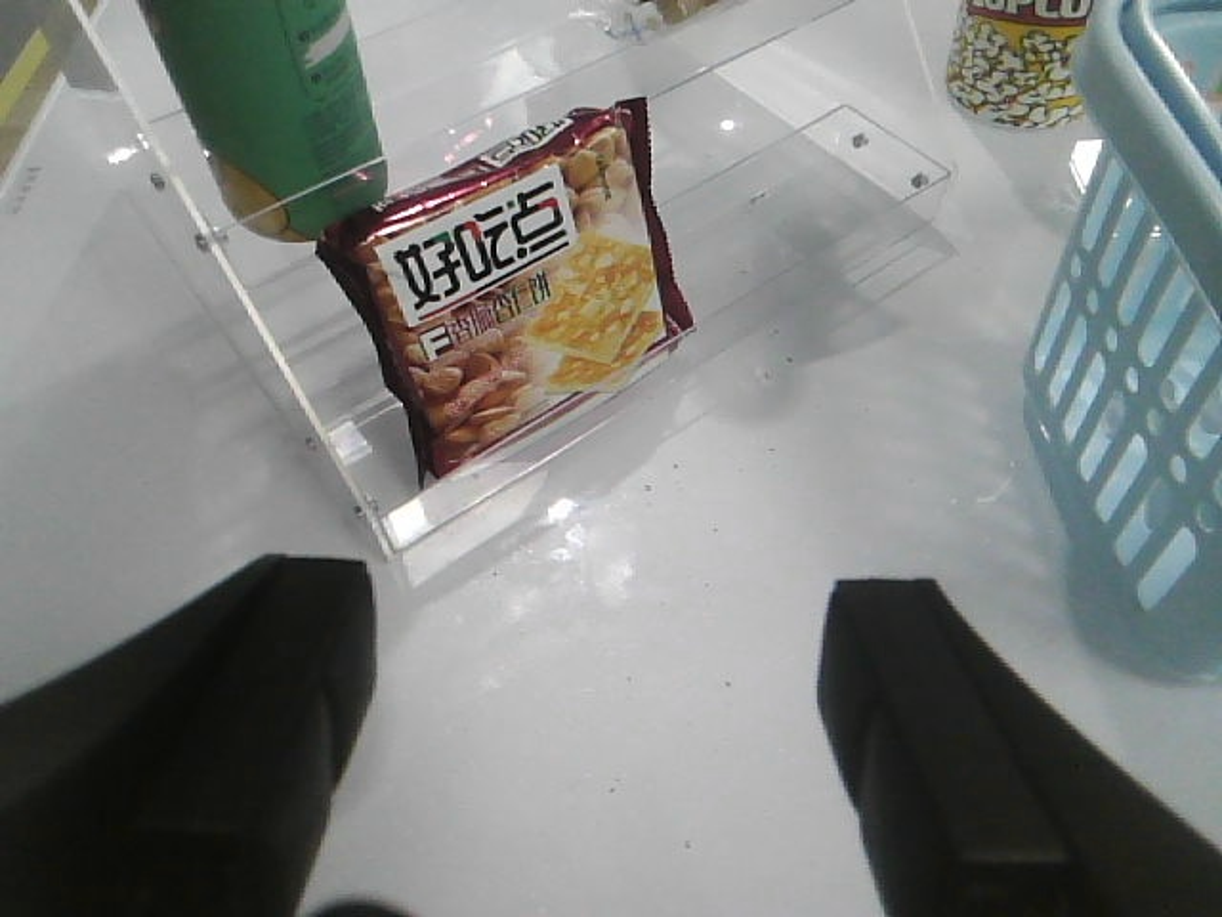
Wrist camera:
(1) Which direction, right or left in the image, do you nudge the popcorn cup seen at (1012, 46) to move it farther from the green bottle seen at (264, 71)?
Solution: Right.
(2) Scanning the photo from the right edge inward, does the green bottle seen at (264, 71) show up earlier than the popcorn cup seen at (1012, 46)?
Solution: No.
(3) Looking from the bottom of the picture upward, is the green bottle seen at (264, 71) seen earlier than the maroon-edged cracker packet seen at (510, 285)?
Solution: No.
(4) If y increases upward from the bottom of the image, is the y of the maroon-edged cracker packet seen at (510, 285) minus the y of the popcorn cup seen at (1012, 46) positive or negative?
Solution: Negative.
